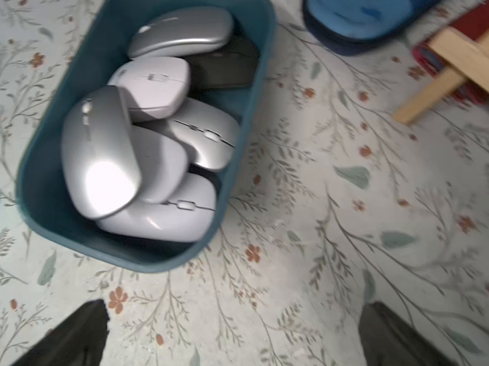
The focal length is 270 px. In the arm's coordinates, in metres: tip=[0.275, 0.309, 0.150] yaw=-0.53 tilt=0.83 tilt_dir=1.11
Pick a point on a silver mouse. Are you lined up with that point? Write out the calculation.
Silver mouse: pixel (103, 173)
Going straight down, the gripper lands at: (249, 292)
Offset right in the image: about -0.104 m
Offset up in the image: about 0.076 m
Image right, in the arm's axes = (cos(yaw), sin(yaw)) = (cos(-0.53), sin(-0.53)) = (0.863, -0.506)
Image up, in the arm's axes = (-sin(yaw), cos(yaw)) = (0.506, 0.863)
Move = offset right * image right + offset up * image up = -0.104 * (0.863, -0.506) + 0.076 * (0.506, 0.863) = (-0.051, 0.118) m
Goal = tip + move = (0.275, 0.309) + (-0.051, 0.118) = (0.224, 0.427) m
Distance to move = sqrt((-0.051)^2 + 0.118^2) = 0.129 m
Lined up (within 0.02 m)? 0.129 >= 0.02, so no
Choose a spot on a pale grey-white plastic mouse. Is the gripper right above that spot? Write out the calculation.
Pale grey-white plastic mouse: pixel (201, 127)
Going straight down, the gripper lands at: (249, 292)
Offset right in the image: about -0.041 m
Offset up in the image: about 0.129 m
Image right, in the arm's axes = (cos(yaw), sin(yaw)) = (cos(-0.53), sin(-0.53)) = (0.863, -0.506)
Image up, in the arm's axes = (-sin(yaw), cos(yaw)) = (0.506, 0.863)
Move = offset right * image right + offset up * image up = -0.041 * (0.863, -0.506) + 0.129 * (0.506, 0.863) = (0.030, 0.132) m
Goal = tip + move = (0.275, 0.309) + (0.030, 0.132) = (0.305, 0.441) m
Distance to move = sqrt(0.030^2 + 0.132^2) = 0.135 m
Lined up (within 0.02 m)? 0.135 >= 0.02, so no
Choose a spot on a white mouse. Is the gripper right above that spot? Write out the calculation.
White mouse: pixel (153, 79)
Going straight down, the gripper lands at: (249, 292)
Offset right in the image: about -0.080 m
Offset up in the image: about 0.160 m
Image right, in the arm's axes = (cos(yaw), sin(yaw)) = (cos(-0.53), sin(-0.53)) = (0.863, -0.506)
Image up, in the arm's axes = (-sin(yaw), cos(yaw)) = (0.506, 0.863)
Move = offset right * image right + offset up * image up = -0.080 * (0.863, -0.506) + 0.160 * (0.506, 0.863) = (0.012, 0.179) m
Goal = tip + move = (0.275, 0.309) + (0.012, 0.179) = (0.287, 0.488) m
Distance to move = sqrt(0.012^2 + 0.179^2) = 0.179 m
Lined up (within 0.02 m)? 0.179 >= 0.02, so no
